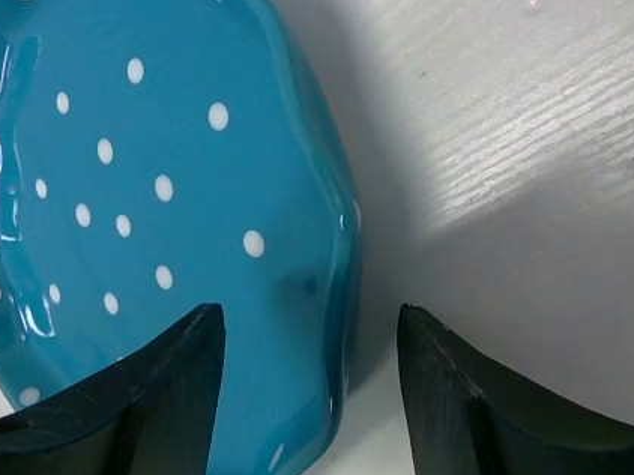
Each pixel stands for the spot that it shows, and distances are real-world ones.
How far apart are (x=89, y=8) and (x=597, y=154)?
0.155 metres

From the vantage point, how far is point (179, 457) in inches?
4.12

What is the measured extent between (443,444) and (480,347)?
48 mm

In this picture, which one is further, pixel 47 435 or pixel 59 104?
pixel 59 104

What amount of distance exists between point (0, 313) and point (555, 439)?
236 millimetres

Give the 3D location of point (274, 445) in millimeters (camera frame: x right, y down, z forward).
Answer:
(-12, 60, 169)

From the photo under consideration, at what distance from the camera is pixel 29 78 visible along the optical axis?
0.212 meters

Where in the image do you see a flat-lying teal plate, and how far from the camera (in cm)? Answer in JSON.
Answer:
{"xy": [134, 209], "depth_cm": 19.2}

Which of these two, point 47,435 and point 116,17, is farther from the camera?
point 116,17

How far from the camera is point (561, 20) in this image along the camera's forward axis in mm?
118

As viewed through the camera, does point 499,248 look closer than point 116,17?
Yes

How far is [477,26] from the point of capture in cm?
12.8

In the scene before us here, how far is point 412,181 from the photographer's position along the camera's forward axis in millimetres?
144

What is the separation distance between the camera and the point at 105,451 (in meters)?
0.069

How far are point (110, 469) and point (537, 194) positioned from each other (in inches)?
3.90

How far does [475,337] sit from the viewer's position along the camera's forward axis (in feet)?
0.465

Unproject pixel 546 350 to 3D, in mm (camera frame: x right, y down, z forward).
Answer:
(51, 25, 133)

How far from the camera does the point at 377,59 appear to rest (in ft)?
0.467
